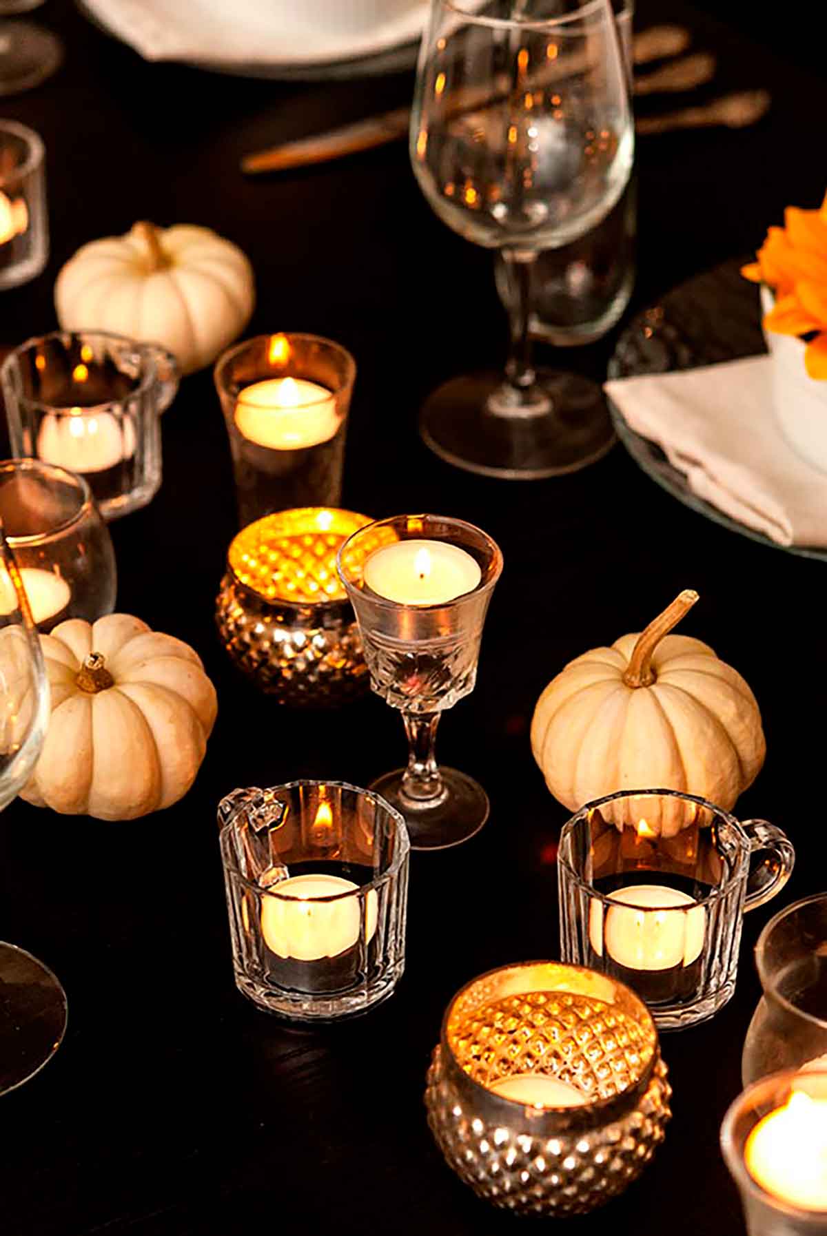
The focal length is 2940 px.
Find the real distance, not the image one, between the stemmed glass candle holder seen at (423, 654) and the glass votive holder seen at (546, 1088).
Answer: 170 millimetres
Could you estimate how far the white pumpkin seen at (648, 721) is from the camera?
Answer: 1020 millimetres
How wide do my fingers need to spread to hold the white pumpkin seen at (648, 721)?
Answer: 80 millimetres
